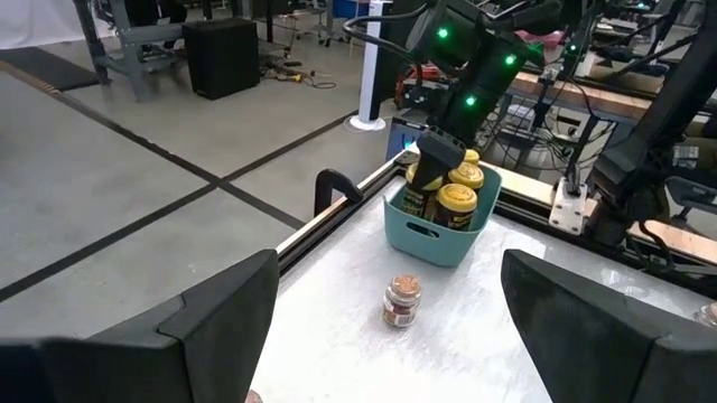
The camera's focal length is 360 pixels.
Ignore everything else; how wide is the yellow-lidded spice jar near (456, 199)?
4.9 cm.
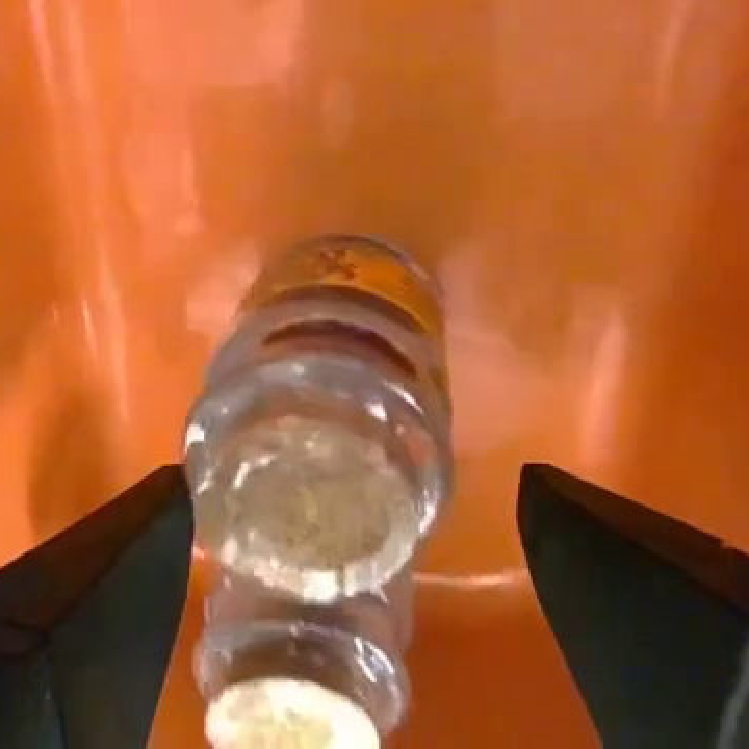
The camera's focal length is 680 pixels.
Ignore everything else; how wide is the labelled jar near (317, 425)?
4.0 cm.
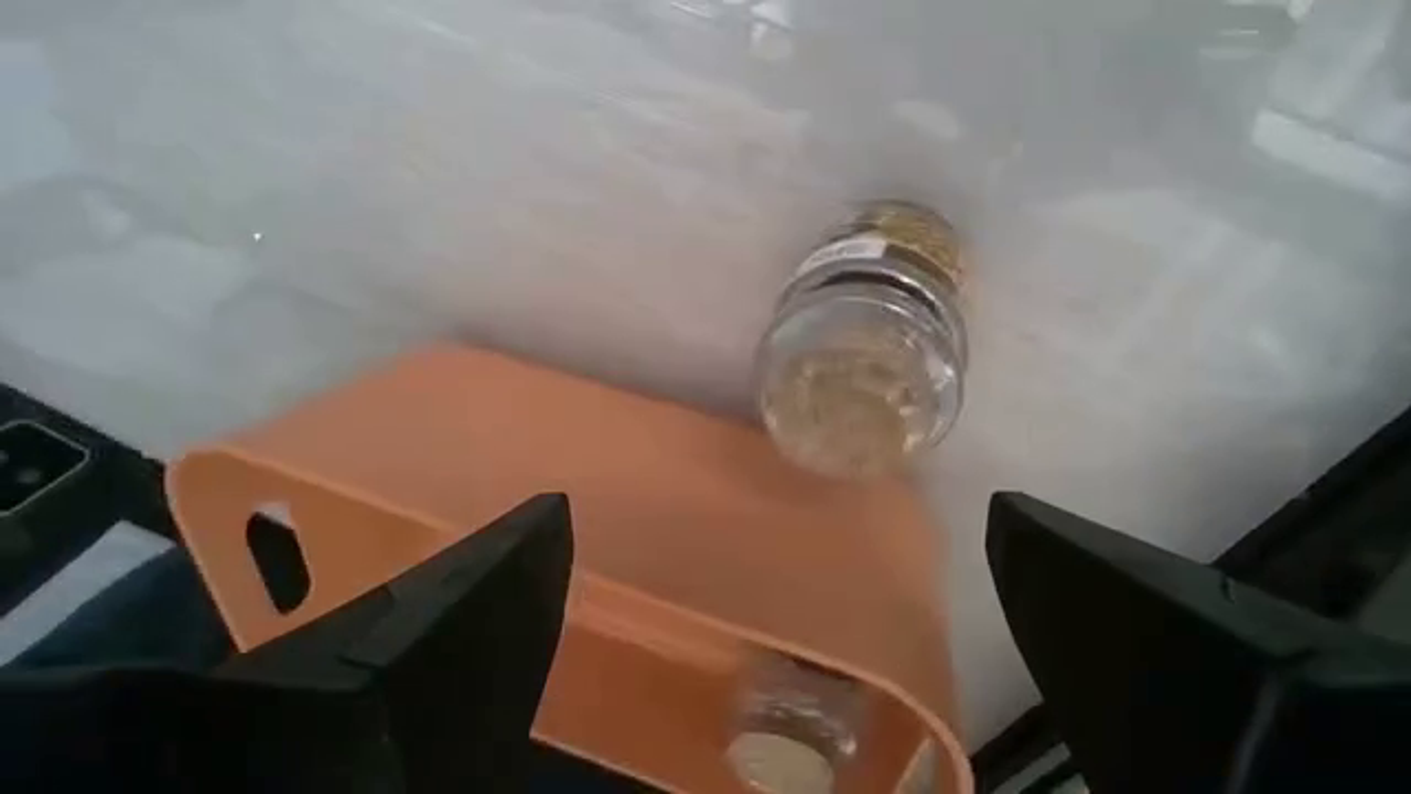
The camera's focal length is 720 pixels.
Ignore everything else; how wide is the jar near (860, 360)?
3.7 cm.
